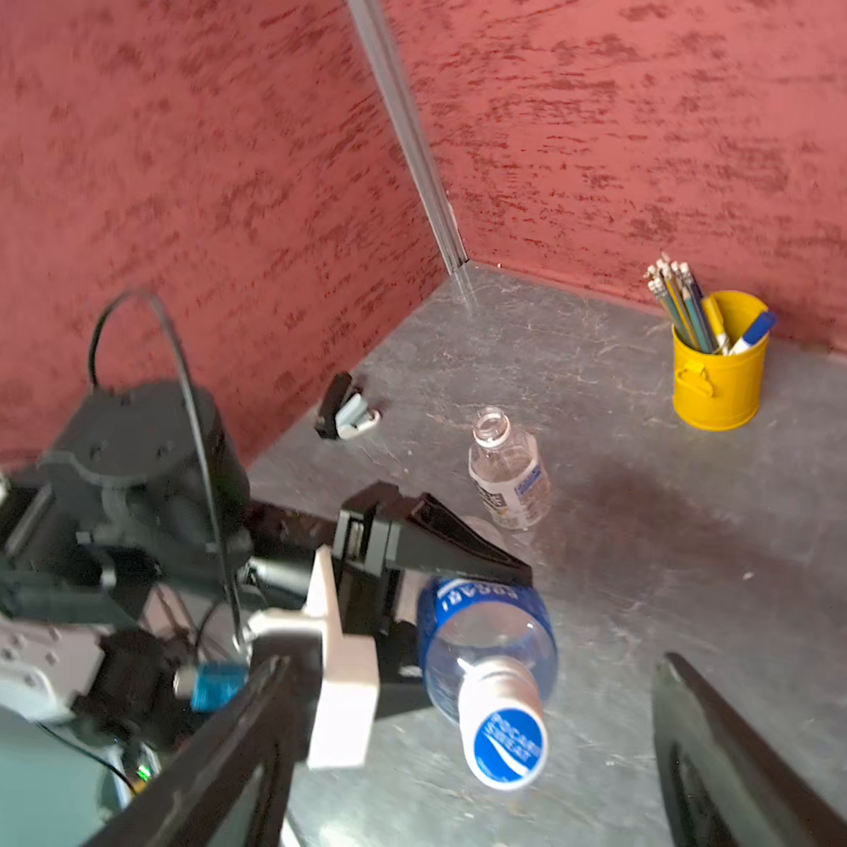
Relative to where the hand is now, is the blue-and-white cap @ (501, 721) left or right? I'd say right.
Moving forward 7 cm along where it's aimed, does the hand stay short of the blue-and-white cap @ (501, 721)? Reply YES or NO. NO
